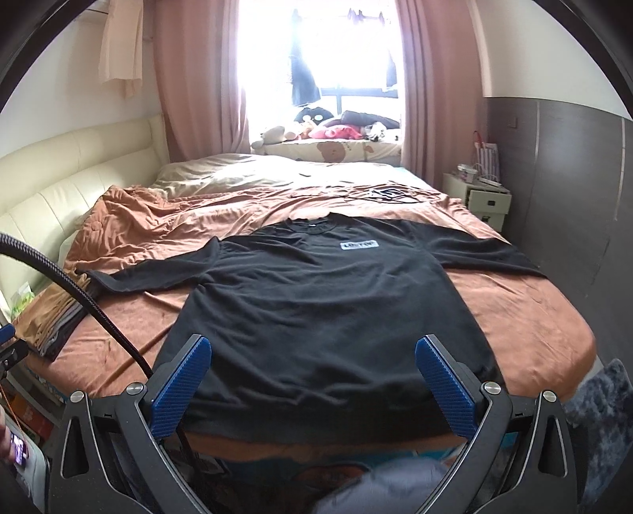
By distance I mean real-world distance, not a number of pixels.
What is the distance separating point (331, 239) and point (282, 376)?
0.44m

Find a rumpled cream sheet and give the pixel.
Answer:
(253, 170)

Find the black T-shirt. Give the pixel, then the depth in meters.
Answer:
(317,301), 0.453 meters

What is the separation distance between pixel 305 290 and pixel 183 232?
621 millimetres

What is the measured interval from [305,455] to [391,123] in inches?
85.23

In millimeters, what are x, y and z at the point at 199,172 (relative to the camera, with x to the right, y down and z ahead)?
(-722, -609, 1396)

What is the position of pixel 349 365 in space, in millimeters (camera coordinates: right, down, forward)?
(49, 131, 325)

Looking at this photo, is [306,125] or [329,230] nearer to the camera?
[329,230]

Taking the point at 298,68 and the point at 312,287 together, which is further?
the point at 298,68

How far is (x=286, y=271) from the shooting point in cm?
55.5

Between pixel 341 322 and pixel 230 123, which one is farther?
pixel 230 123

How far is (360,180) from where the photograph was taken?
1408mm

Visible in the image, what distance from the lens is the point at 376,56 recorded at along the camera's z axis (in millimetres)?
1544

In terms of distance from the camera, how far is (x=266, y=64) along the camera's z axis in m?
1.50

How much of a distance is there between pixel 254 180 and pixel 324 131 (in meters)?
0.90

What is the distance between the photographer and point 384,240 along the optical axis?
0.67 m

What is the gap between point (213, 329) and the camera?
400 millimetres

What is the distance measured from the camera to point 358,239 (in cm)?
68.2

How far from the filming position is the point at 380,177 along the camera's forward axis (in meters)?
1.46
